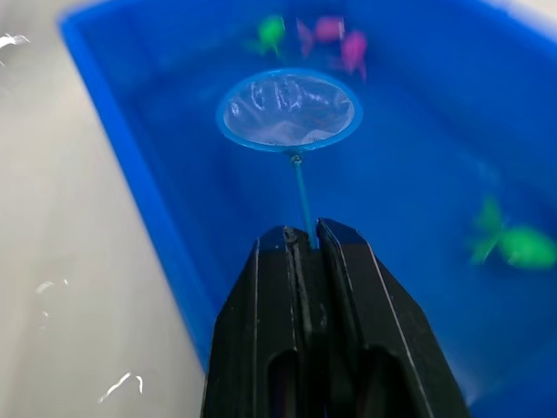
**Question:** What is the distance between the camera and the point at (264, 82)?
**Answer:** 8 in.

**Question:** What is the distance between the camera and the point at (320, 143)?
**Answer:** 7 in.

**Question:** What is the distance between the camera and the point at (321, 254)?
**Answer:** 3 in.

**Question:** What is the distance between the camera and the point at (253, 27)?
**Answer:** 10 in.

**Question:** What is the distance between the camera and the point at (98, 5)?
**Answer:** 8 in.

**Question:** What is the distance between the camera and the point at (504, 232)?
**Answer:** 7 in.

